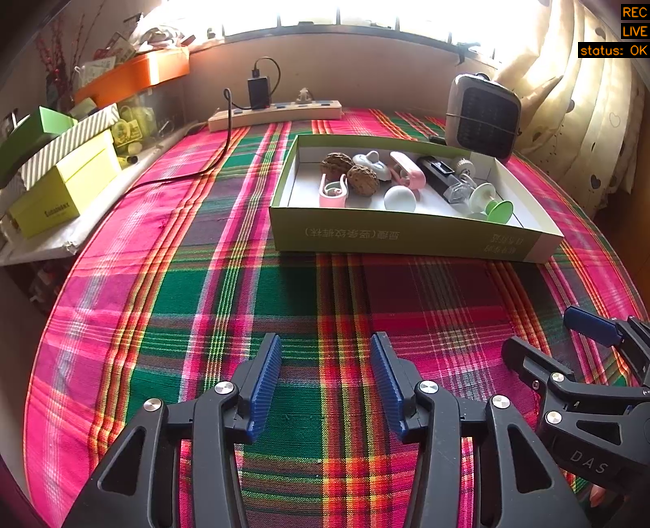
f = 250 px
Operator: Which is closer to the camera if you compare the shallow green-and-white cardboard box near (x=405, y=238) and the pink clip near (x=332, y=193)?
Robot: the shallow green-and-white cardboard box
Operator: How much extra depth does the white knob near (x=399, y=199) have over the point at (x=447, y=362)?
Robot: approximately 6.0 cm
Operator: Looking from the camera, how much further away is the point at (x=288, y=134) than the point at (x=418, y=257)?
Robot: approximately 16.8 cm
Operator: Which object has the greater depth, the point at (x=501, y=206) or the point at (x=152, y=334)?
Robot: the point at (x=501, y=206)
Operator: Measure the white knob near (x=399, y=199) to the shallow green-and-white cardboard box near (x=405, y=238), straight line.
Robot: approximately 4.3 cm
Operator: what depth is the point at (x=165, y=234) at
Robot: approximately 18.8 cm
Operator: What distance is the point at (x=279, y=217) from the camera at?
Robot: approximately 14.5 cm
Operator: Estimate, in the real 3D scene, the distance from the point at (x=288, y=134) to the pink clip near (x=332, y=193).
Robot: approximately 21.4 cm
